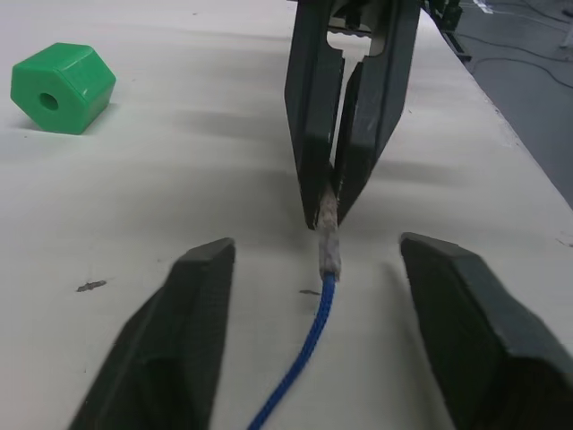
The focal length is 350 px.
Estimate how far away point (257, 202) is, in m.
0.126
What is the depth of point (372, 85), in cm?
9.8
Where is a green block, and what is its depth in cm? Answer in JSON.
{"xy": [63, 87], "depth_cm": 13.9}
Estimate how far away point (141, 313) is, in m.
0.064
